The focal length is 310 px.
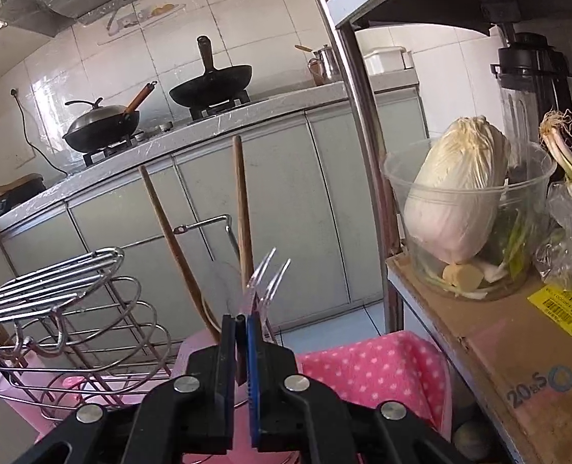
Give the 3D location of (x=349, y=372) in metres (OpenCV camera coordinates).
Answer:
(0.073, 0.151, 0.314)

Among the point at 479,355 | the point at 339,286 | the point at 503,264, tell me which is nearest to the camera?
the point at 479,355

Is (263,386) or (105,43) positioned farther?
(105,43)

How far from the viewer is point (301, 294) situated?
1.054 meters

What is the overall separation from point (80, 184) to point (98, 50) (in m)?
0.826

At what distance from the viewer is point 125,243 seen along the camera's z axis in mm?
893

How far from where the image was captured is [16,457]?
0.518m

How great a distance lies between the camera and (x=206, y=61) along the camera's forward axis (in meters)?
0.805

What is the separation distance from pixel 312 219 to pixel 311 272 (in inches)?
7.24

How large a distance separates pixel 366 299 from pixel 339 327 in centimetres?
14.2

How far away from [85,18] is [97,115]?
2.124 feet

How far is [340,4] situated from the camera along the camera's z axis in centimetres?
30.6

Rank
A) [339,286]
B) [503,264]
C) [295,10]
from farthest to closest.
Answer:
[295,10], [339,286], [503,264]

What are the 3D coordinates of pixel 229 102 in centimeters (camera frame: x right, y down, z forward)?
(-19.0, -47.2, 105.4)

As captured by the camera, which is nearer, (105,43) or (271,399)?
(271,399)

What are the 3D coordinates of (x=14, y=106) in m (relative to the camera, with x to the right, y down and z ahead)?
(-1.392, -0.697, 1.089)

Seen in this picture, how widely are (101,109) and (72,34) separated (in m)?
0.616

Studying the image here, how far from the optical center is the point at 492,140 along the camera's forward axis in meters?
0.324

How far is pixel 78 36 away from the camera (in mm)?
1051

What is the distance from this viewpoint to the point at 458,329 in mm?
299

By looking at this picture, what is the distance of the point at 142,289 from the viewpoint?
0.958 meters

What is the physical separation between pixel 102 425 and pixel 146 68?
1.500m
